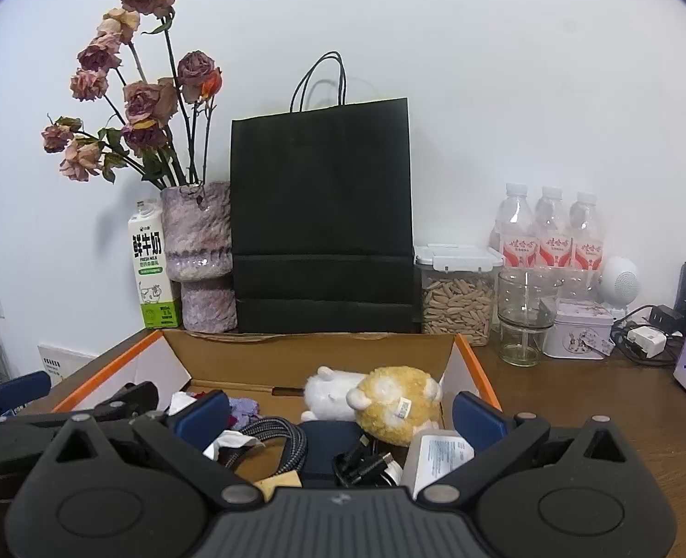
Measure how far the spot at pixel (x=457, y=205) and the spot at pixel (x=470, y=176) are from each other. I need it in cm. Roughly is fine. 5 cm
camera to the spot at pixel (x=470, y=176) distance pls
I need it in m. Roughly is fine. 0.50 m
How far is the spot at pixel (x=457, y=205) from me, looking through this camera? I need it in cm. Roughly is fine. 52 cm
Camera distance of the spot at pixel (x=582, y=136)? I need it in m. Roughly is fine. 0.43 m
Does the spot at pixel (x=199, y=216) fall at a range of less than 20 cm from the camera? no
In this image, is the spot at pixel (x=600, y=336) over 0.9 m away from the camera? no
